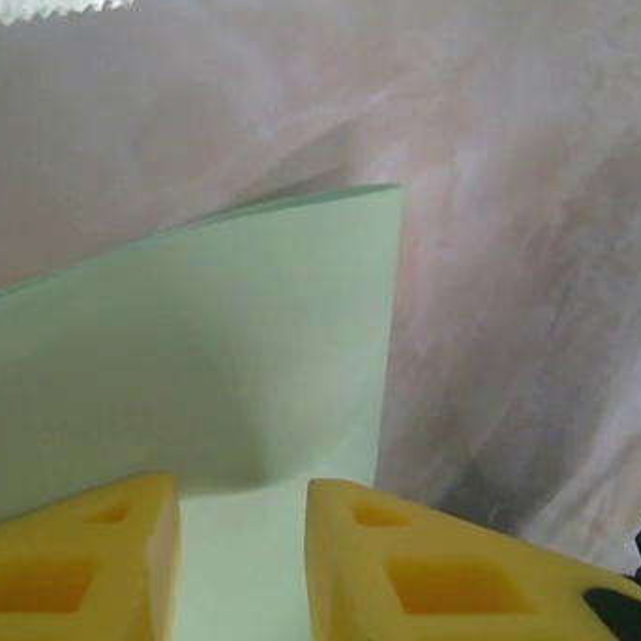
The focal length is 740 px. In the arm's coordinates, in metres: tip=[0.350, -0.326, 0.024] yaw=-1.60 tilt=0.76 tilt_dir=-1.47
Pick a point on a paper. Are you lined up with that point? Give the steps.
Paper: pixel (212, 353)
Spot straight below the gripper: (219, 495)
Offset right in the picture ≈ -0.002 m
Offset up in the picture ≈ 0.022 m
Picture right, in the arm's axes = (cos(yaw), sin(yaw)) = (cos(-1.60), sin(-1.60)) = (-0.029, -1.000)
Picture up, in the arm's axes = (-sin(yaw), cos(yaw)) = (1.000, -0.029)
Move = offset right · picture right + offset up · picture up = -0.002 · (-0.029, -1.000) + 0.022 · (1.000, -0.029) = (0.022, 0.001) m
Target = tip + move = (0.350, -0.326) + (0.022, 0.001) = (0.372, -0.325) m
Length of the move = √(0.022² + 0.001²) = 0.022 m
Lined up (within 0.02 m)? 0.022 ≥ 0.02, so no
